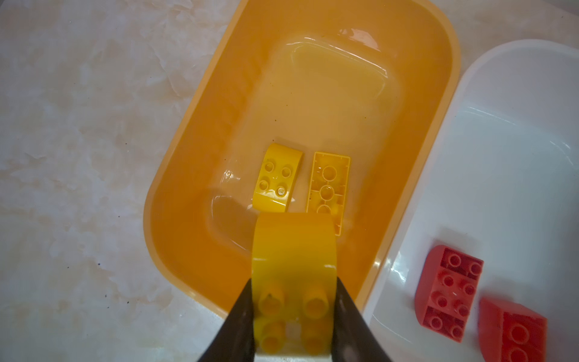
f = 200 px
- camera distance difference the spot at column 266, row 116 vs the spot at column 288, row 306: 5.3 in
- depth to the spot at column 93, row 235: 8.6 in
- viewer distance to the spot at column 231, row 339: 2.4 in
